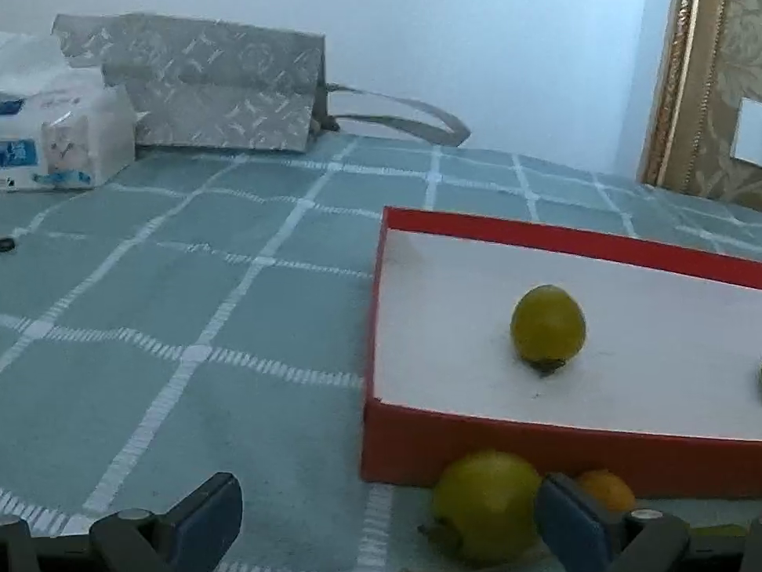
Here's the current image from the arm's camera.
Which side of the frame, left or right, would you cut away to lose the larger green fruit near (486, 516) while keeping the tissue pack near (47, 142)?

right

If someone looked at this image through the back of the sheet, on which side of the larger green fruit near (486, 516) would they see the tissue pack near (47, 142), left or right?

right

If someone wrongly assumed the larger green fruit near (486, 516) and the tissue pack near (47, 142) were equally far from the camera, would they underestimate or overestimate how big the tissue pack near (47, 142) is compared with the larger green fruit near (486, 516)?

underestimate

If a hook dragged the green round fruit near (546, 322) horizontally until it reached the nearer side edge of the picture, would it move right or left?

right

